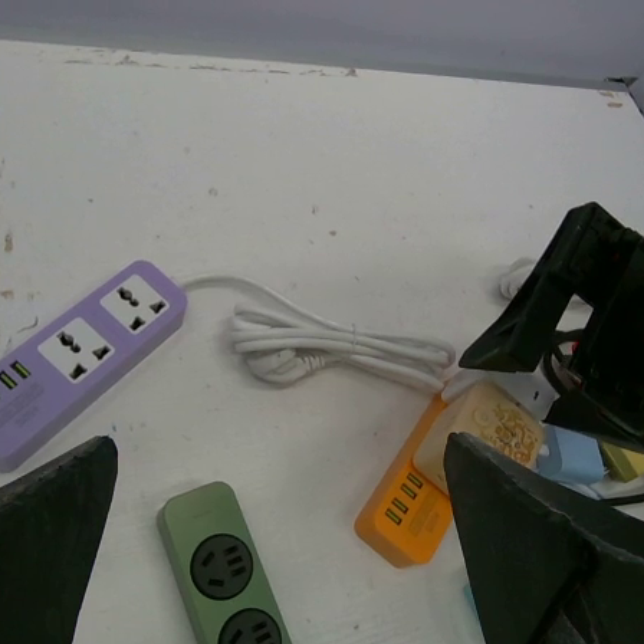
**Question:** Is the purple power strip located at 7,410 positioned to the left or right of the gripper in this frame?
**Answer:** Left

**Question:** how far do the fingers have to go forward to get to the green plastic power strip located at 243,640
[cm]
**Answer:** Around 0.6 centimeters

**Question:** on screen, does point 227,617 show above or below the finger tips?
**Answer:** Below

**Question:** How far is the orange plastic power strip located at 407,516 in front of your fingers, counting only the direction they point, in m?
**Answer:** Around 0.085 meters

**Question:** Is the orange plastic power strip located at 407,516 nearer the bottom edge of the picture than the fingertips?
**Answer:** Yes

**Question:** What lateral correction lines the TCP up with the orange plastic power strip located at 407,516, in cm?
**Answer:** Right 7.2 centimeters

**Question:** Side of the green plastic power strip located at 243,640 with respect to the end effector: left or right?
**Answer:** Left

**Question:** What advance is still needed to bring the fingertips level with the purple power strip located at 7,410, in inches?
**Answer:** Around 4.3 inches

